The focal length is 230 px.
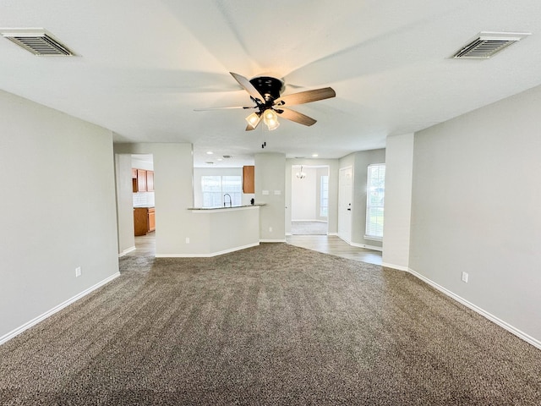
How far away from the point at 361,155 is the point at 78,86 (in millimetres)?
5607

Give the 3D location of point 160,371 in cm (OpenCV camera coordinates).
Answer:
(-87, 133, 182)

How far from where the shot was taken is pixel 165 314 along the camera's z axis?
2.65 metres

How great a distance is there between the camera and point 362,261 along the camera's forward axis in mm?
4664

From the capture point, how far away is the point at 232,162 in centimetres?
813

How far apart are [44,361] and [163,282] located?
1663 mm

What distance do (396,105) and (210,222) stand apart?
389 cm

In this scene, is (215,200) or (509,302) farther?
(215,200)

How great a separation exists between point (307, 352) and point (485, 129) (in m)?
3.12

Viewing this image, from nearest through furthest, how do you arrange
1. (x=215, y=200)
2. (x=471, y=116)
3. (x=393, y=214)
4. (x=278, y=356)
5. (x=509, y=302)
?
(x=278, y=356) < (x=509, y=302) < (x=471, y=116) < (x=393, y=214) < (x=215, y=200)

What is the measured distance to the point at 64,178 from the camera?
291 centimetres

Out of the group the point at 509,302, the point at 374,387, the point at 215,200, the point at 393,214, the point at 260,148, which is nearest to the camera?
the point at 374,387

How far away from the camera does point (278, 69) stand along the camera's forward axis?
183cm

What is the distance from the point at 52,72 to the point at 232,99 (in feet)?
4.91

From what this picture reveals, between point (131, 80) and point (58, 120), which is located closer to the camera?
point (131, 80)

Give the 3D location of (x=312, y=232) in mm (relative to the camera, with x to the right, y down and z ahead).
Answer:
(1440, 1004, 7918)

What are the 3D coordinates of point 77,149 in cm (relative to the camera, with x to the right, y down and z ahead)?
(-261, -73, 311)

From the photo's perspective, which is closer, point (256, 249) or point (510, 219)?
point (510, 219)

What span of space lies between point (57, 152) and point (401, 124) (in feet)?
15.2

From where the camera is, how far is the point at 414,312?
2.71 metres

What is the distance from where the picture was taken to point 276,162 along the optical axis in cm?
628

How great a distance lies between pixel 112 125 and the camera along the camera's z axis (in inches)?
137

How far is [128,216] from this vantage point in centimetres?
529
